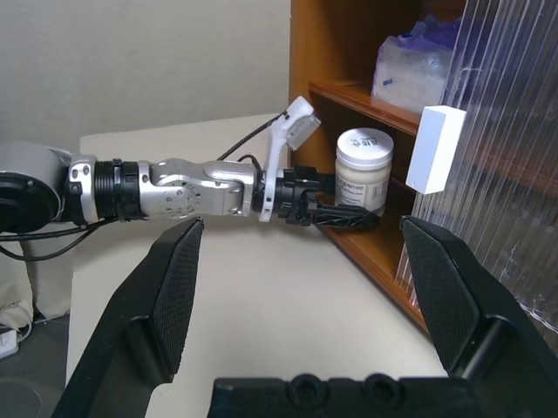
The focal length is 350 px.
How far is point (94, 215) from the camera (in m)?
0.311
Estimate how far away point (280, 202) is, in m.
0.350
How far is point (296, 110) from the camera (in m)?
0.321
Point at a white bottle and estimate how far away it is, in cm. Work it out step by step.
Location: (364, 148)
Edge pixels: (358, 205), (367, 128)
Apparent size = √((367 − 358)² + (205 − 128)²) = 78 px
Physical size ≈ 8.2 cm
Depth = focal length × physical size / apparent size = 350 × 8.2 / 78 = 36.8 cm
